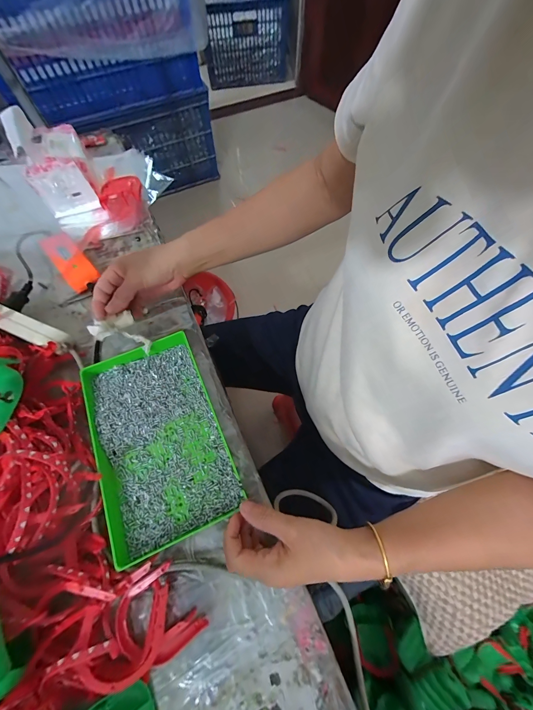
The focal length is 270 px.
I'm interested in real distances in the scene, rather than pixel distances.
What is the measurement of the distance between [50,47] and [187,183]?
0.74 metres

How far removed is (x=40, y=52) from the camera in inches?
46.04

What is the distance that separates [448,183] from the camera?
6.50 inches

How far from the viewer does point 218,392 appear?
0.40 m

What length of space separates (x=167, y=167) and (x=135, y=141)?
0.19m

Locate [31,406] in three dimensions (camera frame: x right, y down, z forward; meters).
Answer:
(-0.309, 0.068, 0.356)

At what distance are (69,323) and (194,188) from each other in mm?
1682

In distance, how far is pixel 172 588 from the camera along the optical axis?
297mm

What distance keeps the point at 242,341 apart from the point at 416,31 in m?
0.46

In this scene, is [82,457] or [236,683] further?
[82,457]

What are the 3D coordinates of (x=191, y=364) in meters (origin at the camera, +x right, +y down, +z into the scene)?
(-0.108, 0.013, 0.389)

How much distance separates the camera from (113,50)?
1.20 metres

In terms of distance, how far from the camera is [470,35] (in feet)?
0.46

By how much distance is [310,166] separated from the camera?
1.149 ft

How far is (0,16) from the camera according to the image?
1065 millimetres

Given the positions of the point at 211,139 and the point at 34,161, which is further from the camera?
the point at 211,139

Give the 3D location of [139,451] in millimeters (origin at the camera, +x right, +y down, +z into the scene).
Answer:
(-162, 123, 345)

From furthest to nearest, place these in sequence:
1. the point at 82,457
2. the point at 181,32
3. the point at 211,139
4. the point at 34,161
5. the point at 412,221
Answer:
the point at 211,139 → the point at 181,32 → the point at 34,161 → the point at 82,457 → the point at 412,221

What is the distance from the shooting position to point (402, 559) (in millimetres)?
254

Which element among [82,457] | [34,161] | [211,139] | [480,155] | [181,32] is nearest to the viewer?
[480,155]

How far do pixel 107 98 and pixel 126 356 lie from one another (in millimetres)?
1695

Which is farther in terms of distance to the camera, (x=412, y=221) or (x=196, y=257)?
(x=196, y=257)

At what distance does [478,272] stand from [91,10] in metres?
1.85
